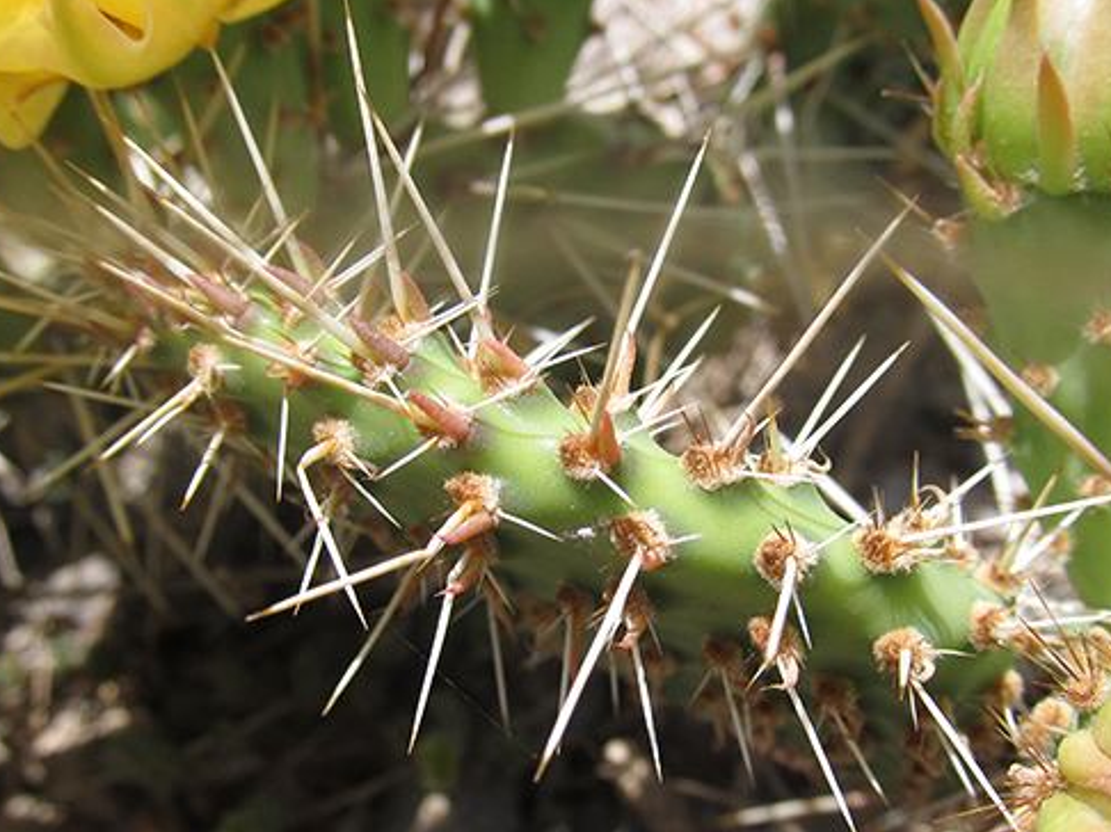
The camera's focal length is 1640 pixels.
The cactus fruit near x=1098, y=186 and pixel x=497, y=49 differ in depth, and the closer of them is the cactus fruit near x=1098, y=186.
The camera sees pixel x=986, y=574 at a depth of 0.120 m.
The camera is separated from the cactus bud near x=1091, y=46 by 0.115 m.
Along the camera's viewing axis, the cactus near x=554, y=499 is 0.107 m out.
